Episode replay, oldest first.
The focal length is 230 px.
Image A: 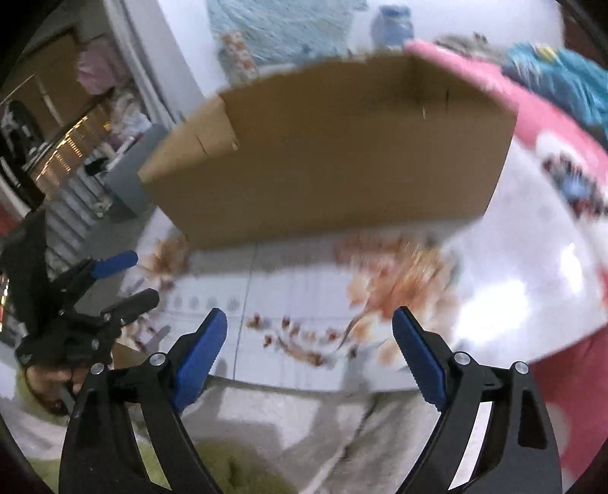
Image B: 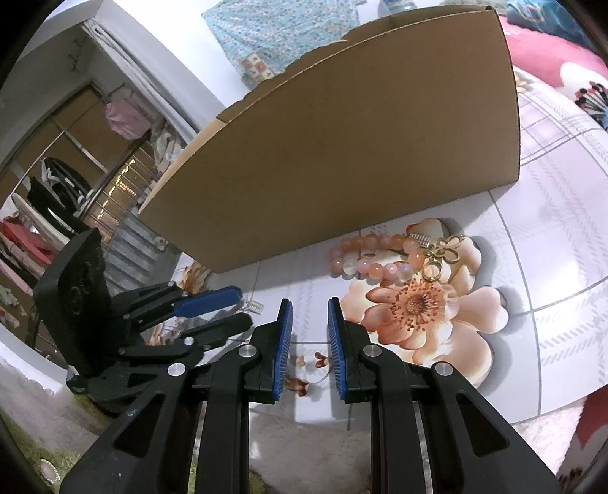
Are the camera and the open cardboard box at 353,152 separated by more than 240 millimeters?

no

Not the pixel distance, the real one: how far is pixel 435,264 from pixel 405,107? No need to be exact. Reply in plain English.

Approximately 87 millimeters.

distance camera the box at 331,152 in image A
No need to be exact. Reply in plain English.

Estimated at 163 millimeters.

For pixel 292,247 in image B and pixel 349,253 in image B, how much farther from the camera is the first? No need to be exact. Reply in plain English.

33 millimeters, approximately.

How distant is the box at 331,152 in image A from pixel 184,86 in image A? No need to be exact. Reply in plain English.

1924 millimeters

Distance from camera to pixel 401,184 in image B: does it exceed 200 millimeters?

no

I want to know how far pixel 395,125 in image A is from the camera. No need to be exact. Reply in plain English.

I'd estimate 139 millimeters.

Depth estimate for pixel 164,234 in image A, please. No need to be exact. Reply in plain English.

Its depth is about 293 millimeters.

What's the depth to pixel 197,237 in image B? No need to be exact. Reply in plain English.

About 191 millimeters.

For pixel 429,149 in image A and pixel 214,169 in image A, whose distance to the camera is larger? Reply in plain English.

Pixel 214,169 in image A is further.

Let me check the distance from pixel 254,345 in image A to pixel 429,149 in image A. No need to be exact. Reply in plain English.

roughly 210 millimeters

